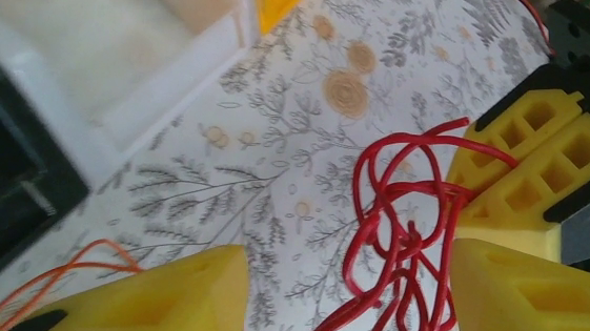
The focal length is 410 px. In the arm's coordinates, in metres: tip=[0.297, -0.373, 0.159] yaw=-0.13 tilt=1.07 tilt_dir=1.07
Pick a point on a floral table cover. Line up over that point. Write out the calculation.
Floral table cover: at (398, 45)
Going straight down, the gripper lands at: (189, 302)
Offset right in the image ≈ 0.146 m
Offset up in the image ≈ 0.213 m
Image right, in the arm's axes = (cos(yaw), sin(yaw)) = (cos(-0.13), sin(-0.13)) = (0.992, -0.130)
Image up, in the arm's axes = (-sin(yaw), cos(yaw)) = (0.130, 0.992)
Move = offset right * image right + offset up * image up = 0.146 * (0.992, -0.130) + 0.213 * (0.130, 0.992) = (0.173, 0.192) m
Target = tip + move = (0.297, -0.373) + (0.173, 0.192) = (0.470, -0.181) m
Distance to move = sqrt(0.173^2 + 0.192^2) = 0.258 m
Already lined up (within 0.02 m)? 0.258 >= 0.02, so no
